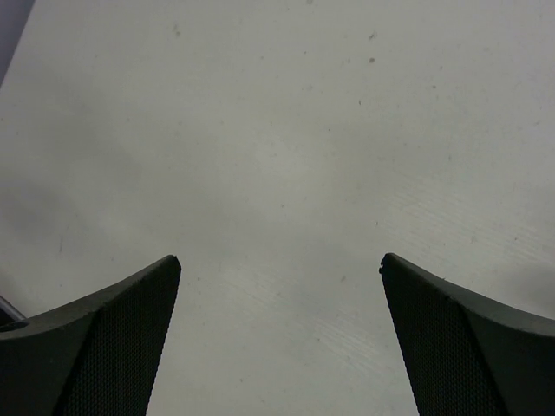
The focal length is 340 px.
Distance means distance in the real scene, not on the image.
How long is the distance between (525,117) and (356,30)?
190 millimetres

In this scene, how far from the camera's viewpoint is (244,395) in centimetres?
37.1

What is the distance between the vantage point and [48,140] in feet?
1.662

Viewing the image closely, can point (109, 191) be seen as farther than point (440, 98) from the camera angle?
Yes

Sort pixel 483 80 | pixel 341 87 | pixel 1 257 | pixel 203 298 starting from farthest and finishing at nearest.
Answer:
pixel 1 257 > pixel 203 298 > pixel 341 87 > pixel 483 80

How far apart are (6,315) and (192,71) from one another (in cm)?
43.6

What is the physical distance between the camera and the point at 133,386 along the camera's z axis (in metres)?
0.102

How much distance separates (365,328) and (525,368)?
0.954ft

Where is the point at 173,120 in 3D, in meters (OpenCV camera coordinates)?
(-0.142, -0.120, 0.436)

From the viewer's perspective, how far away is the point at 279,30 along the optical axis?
0.399 m

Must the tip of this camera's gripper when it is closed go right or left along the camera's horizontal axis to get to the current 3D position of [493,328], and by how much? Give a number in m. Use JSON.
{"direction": "right", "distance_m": 0.045}

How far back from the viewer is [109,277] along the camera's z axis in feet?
1.463

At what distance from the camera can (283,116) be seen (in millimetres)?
387

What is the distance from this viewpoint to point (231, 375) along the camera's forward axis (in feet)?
1.240

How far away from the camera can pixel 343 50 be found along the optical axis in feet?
1.217

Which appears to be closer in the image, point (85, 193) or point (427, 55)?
point (427, 55)

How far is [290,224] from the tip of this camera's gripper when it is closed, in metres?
0.223

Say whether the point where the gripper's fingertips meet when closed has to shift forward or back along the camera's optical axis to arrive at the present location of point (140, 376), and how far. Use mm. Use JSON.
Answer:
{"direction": "back", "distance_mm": 42}

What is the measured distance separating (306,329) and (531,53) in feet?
1.122

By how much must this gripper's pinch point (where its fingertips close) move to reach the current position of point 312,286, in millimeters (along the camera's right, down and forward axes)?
(31, 59, 209)

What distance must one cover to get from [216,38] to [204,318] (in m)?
0.344

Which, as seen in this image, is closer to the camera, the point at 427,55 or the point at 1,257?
the point at 427,55

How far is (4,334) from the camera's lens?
0.066 metres

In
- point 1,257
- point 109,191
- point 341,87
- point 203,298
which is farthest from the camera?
point 1,257

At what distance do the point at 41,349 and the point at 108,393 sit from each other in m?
0.032

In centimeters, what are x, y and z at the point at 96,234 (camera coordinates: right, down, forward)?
(-25.5, 2.9, 46.0)

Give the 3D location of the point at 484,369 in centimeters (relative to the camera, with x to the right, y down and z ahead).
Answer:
(4.4, 3.4, 7.4)
